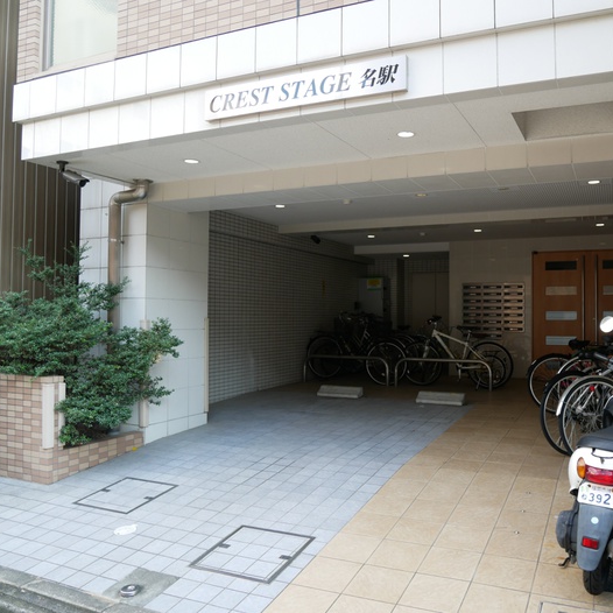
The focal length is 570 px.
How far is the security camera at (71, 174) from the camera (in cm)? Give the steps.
Edges: (56, 161), (85, 185)
Actual span ≈ 30.4 cm
Apparent span = √((85 − 56)² + (185 − 161)²) = 38 px
Depth = focal length × actual span / apparent span = 570 × 30.4 / 38 = 456.0 cm
